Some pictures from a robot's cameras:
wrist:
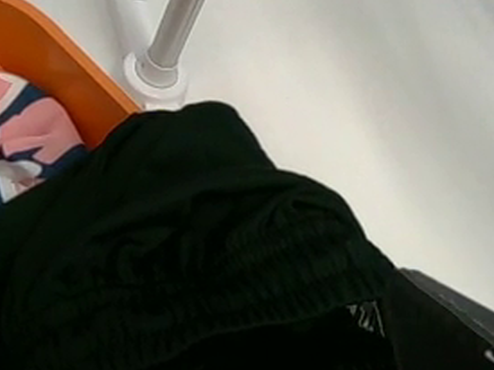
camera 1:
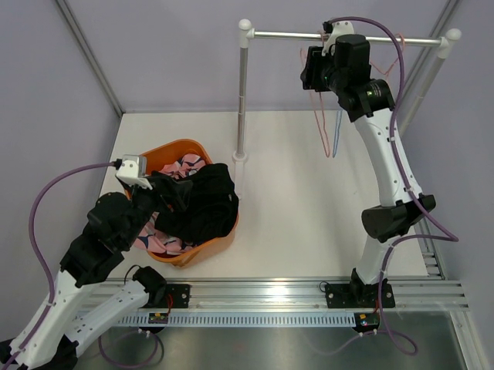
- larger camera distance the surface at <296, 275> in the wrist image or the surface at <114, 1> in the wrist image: The surface at <114, 1> in the wrist image
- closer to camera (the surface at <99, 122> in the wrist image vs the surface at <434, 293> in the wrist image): The surface at <434, 293> in the wrist image
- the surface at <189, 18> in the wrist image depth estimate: 515 mm
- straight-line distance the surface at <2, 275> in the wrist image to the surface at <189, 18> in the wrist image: 287 mm
